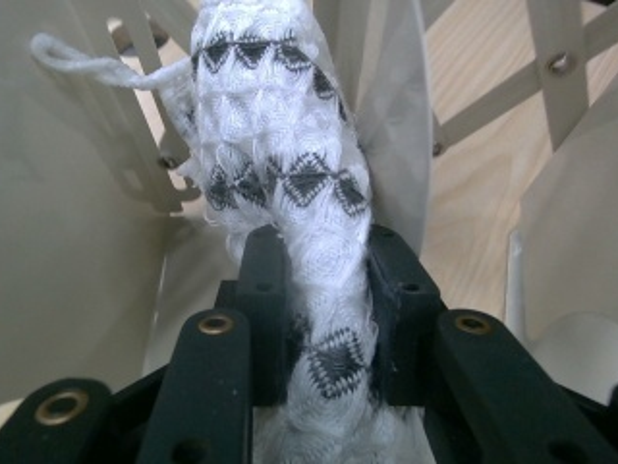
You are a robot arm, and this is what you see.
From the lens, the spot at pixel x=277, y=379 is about 7.7 cm away.
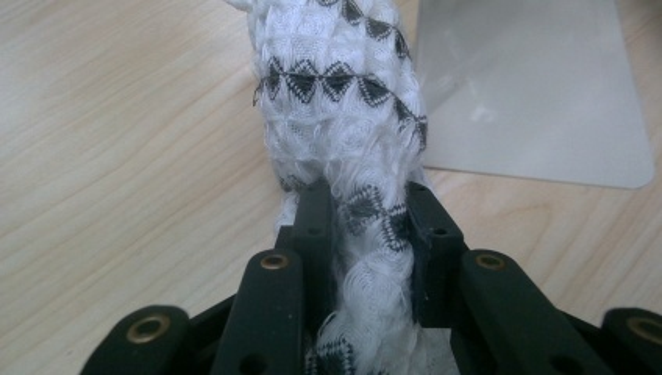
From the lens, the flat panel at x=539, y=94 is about 13.6 cm away.
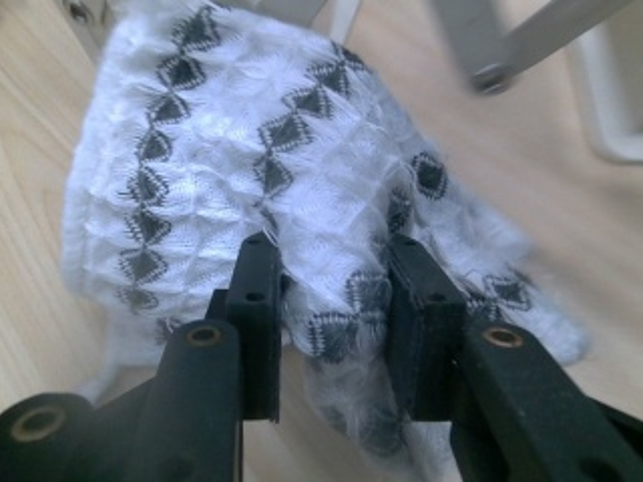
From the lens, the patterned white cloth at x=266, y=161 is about 9.3 cm away.
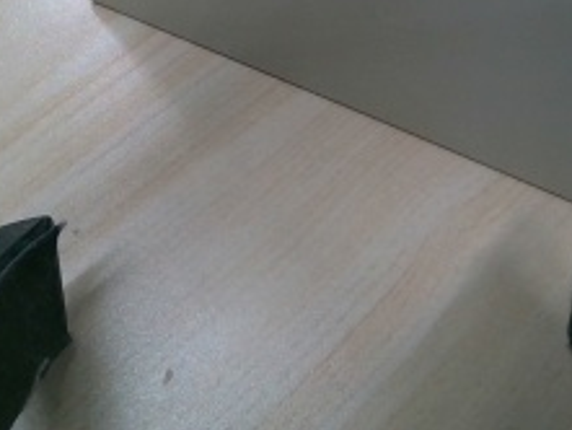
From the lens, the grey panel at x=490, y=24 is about 9.2 cm away.
